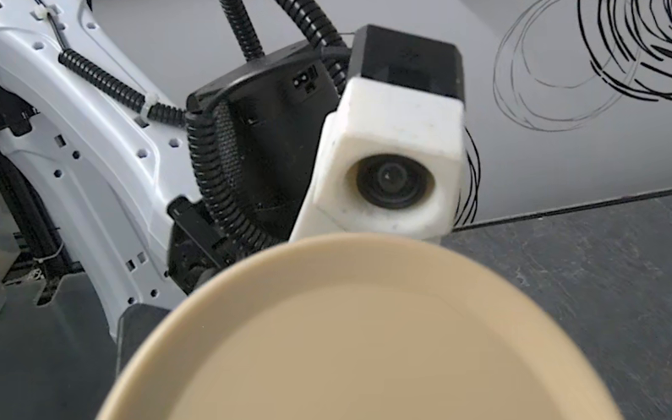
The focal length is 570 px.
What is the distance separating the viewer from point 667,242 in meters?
0.70

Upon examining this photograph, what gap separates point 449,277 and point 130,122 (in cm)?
27.2

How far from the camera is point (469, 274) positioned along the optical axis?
0.09m

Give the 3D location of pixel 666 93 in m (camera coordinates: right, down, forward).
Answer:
(0.470, -0.155, 0.769)

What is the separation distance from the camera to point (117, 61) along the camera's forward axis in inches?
13.21

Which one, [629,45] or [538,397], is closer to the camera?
[538,397]

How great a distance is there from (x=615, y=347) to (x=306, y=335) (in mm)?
601

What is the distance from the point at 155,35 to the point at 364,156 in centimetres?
63.4

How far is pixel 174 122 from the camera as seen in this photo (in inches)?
12.58

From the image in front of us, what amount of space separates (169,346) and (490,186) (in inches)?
31.43

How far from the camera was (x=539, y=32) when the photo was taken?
71.9cm

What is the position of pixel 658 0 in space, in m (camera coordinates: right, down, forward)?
(0.421, -0.256, 0.701)

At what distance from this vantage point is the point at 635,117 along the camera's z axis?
0.79 meters

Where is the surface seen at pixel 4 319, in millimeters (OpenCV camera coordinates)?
(-440, 133, 795)

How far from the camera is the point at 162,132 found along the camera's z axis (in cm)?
31.7

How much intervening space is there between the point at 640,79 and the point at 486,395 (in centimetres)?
81.2

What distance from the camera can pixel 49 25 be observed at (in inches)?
13.24

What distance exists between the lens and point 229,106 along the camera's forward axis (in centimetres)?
22.7
